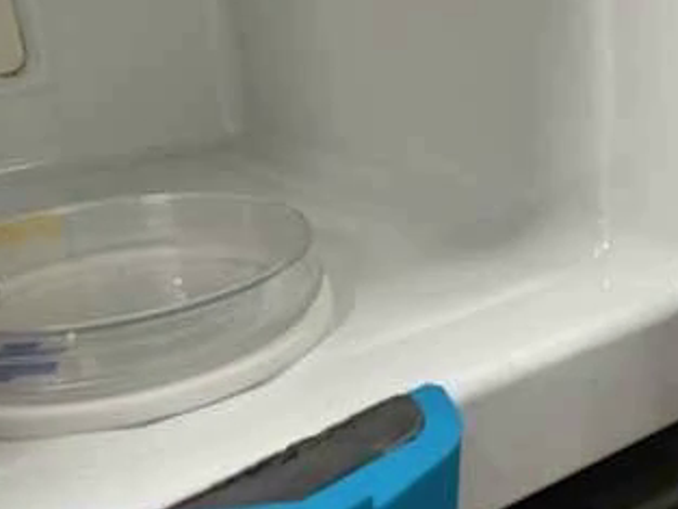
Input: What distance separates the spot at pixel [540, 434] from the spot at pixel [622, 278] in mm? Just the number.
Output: 45
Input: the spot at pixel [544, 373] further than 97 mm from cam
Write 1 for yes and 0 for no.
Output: 1
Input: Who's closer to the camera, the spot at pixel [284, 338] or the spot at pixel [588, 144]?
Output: spot at pixel [284, 338]
